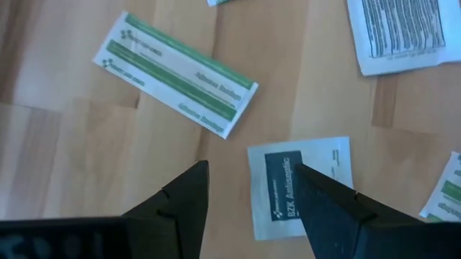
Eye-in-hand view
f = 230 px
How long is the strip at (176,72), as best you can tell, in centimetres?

~9 centimetres.

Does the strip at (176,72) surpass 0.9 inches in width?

Yep.

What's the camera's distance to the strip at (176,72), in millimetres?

~132 millimetres.

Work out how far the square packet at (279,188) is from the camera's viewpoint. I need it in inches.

~5 inches.

